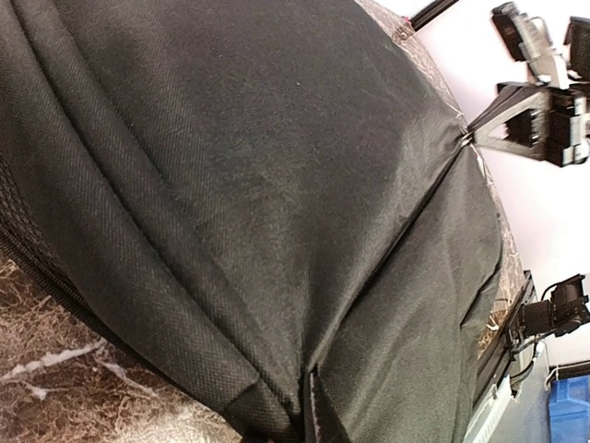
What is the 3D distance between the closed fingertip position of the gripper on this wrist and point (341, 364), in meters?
0.022

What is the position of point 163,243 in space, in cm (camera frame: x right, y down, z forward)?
(-3.3, 0.6, 8.0)

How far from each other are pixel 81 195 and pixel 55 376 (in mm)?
112

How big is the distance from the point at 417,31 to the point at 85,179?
960 mm

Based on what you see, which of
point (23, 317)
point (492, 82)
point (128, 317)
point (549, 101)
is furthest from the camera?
point (492, 82)

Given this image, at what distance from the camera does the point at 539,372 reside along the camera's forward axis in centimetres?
50.5

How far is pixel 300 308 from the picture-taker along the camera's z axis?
4.09 inches

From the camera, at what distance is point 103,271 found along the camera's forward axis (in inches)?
2.90

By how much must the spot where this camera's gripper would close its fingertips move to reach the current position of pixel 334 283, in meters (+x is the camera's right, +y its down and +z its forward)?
(0.015, -0.032, 0.021)

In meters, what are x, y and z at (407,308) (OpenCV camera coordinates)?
(0.055, 0.039, 0.134)

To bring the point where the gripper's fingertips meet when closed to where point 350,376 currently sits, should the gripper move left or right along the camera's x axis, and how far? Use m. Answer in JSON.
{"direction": "right", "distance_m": 0.021}

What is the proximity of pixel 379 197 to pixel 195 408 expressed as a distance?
0.495 feet

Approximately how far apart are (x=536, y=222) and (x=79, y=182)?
2.725 ft

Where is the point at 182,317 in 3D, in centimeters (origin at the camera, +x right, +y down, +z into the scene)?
(-2.6, 2.4, 7.4)

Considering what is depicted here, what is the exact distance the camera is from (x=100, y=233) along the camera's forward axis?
7.4 cm

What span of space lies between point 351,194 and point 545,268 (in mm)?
750

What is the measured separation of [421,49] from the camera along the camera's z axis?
0.630 metres

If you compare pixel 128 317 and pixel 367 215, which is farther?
pixel 367 215

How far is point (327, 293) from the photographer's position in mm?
111

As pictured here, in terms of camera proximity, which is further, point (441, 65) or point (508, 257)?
point (441, 65)

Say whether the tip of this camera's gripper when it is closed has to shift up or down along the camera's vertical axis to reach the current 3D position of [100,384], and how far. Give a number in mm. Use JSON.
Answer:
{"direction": "down", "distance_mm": 29}

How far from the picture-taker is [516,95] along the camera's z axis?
0.212 meters

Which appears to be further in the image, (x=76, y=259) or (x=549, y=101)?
(x=549, y=101)

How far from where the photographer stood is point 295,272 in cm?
11.0

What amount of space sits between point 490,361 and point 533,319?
0.167 metres

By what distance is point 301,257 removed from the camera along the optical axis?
0.374 ft

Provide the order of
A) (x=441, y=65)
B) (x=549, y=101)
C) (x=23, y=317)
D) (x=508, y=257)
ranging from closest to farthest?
(x=23, y=317), (x=549, y=101), (x=508, y=257), (x=441, y=65)
